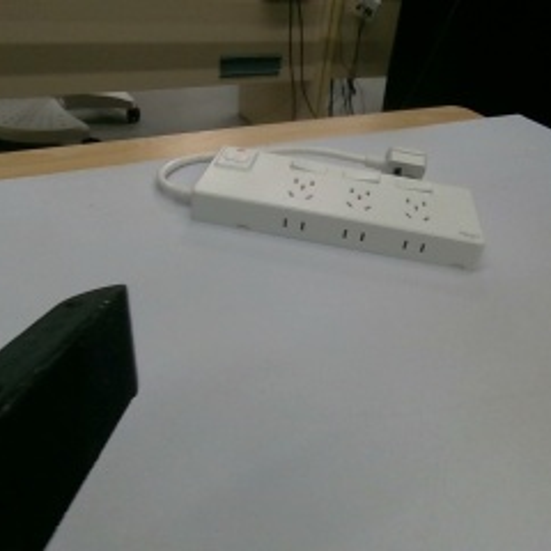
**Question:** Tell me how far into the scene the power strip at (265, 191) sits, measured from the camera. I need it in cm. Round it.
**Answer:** Maybe 37 centimetres.

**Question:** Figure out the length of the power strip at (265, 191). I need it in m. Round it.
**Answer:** My estimate is 0.21 metres.

